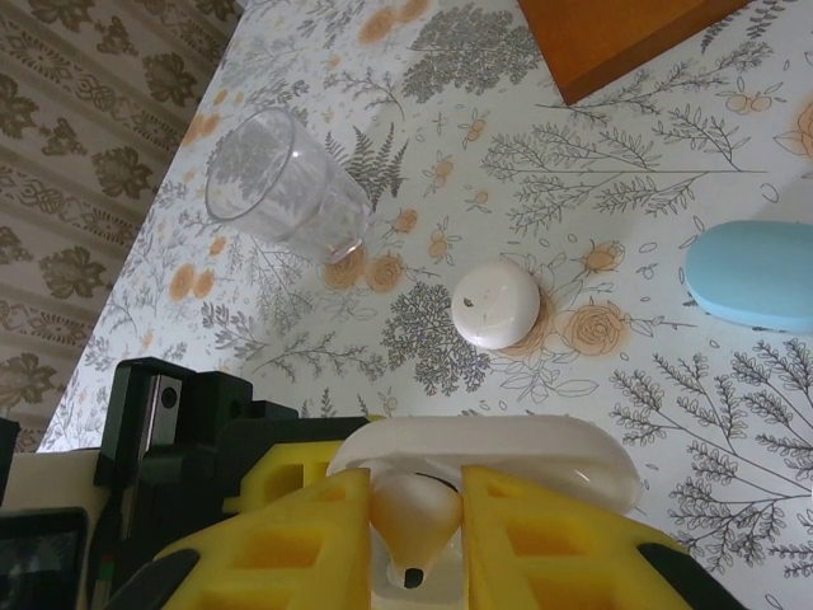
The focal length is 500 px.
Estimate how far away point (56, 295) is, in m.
0.603
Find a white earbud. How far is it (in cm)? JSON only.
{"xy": [413, 521], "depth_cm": 9.0}
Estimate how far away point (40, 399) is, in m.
0.609
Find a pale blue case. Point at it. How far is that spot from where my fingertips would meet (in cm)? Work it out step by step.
Where the fingertips would meet: at (416, 493), depth ≈ 9.3 cm
Pale blue case: at (756, 273), depth ≈ 19.3 cm
Forward = object depth − fingertip depth = 19.3 − 9.3 = 10.0 cm
Right of the fingertips ≈ 13.5 cm
Down from the fingertips ≈ -4.8 cm
Total distance = √(forward² + right² + down²) = √(10.0² + 13.5² + (-4.8)²) = 17.5 cm
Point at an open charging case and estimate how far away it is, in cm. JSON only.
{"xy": [508, 460], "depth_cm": 9.1}
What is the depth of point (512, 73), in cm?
33.8
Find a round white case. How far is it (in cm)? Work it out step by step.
Location: (497, 303)
Edges: (451, 305), (540, 305)
Size in the image = 540 − 451 = 89 px
True size ≈ 4.8 cm
Depth = focal length × true size / size in the image = 500 × 4.8 / 89 = 27.0 cm
